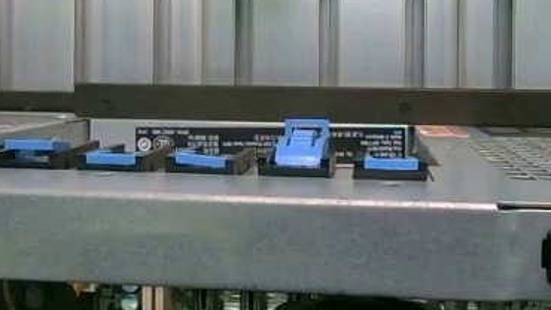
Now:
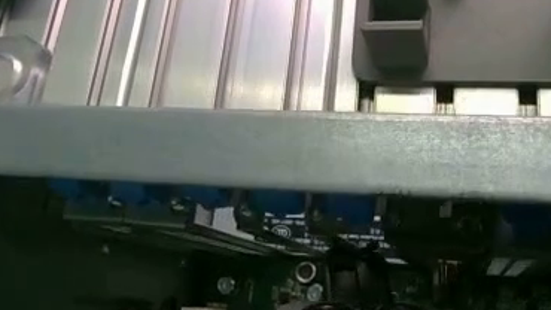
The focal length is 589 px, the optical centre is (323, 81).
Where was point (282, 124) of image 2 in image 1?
[107, 209]
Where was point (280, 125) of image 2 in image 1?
[106, 211]
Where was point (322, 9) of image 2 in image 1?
out of view
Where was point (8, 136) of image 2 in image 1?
out of view
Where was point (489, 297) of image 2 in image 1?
hidden
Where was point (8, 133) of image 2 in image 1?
out of view
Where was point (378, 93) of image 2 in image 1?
out of view
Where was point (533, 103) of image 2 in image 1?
out of view
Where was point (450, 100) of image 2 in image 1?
out of view
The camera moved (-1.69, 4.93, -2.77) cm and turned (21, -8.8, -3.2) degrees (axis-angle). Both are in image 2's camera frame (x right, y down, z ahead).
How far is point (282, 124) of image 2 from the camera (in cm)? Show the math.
Same point in image 1: (107, 209)
Lens distortion: small
With the camera's turn undone = (107, 209) rotated by (-21, 8.8, 3.2) degrees = (166, 442)
Disparity in y = 442 - 124 = 318 px
Pixels from centre = 442 - 81 = 361 px
Depth = (focal length * move down - pixels from centre * move ahead) / disparity = (589 * 4.93 - 361 * (-2.77)) / 318 = (2903.77 - (-999.97)) / 318 = 3903.74 / 318 = 12.3 cm
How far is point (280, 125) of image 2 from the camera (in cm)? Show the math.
Same point in image 1: (106, 211)
Lens distortion: small
With the camera's turn undone = (106, 211) rotated by (-21, 8.8, 3.2) degrees = (165, 444)
Disparity in y = 444 - 125 = 319 px
Pixels from centre = 444 - 81 = 363 px
Depth = (focal length * move down - pixels from centre * move ahead) / disparity = (589 * 4.93 - 363 * (-2.77)) / 319 = (2903.77 - (-1005.51)) / 319 = 3909.28 / 319 = 12.3 cm
